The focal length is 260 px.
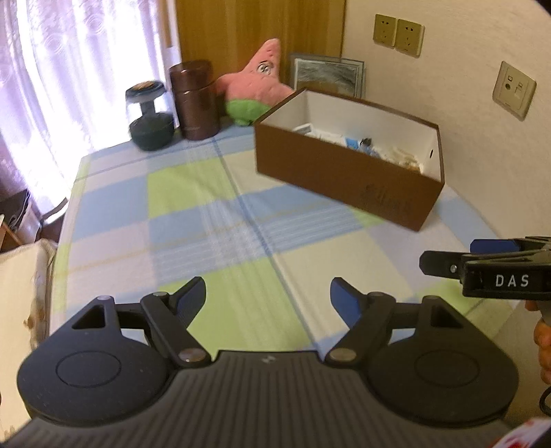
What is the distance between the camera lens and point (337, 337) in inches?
11.61

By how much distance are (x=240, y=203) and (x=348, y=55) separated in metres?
0.616

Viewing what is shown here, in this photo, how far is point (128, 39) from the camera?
0.990m

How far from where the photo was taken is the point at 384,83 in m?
0.591

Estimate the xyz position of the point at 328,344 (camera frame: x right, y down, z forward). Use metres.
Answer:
(0.076, 0.157, 0.289)

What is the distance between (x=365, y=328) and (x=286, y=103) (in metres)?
0.533

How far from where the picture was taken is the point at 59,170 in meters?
1.230

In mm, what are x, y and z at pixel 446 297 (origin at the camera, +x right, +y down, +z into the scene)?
(279, 123, 317)

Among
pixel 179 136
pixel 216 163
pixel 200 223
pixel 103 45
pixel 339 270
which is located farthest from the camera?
pixel 103 45

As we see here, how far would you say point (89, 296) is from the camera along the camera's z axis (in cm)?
31.9

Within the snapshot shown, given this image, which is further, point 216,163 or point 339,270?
point 216,163

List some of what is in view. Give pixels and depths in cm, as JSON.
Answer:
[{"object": "dark dumbbell-shaped jar", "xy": [149, 115], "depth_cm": 54.9}, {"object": "brown cylindrical canister", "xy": [196, 100], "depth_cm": 54.2}, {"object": "pink star plush", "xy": [256, 83], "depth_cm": 56.7}, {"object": "brown cardboard box", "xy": [344, 172], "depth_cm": 41.1}, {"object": "checked tablecloth", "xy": [213, 213], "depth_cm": 44.4}]

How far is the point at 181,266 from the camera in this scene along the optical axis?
36.7 centimetres

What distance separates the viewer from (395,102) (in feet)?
1.903

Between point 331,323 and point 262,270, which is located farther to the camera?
point 262,270

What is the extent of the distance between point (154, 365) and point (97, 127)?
167.0 centimetres

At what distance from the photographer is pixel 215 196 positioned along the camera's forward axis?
1.561 ft

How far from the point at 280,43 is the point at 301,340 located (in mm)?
721
